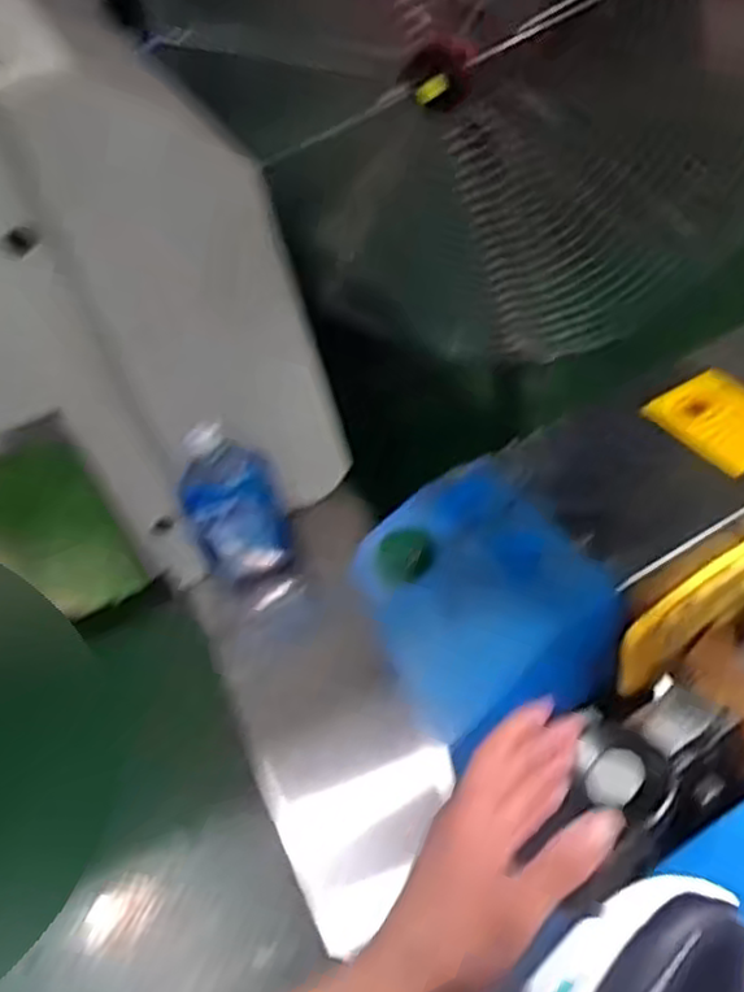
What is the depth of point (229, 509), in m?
0.99
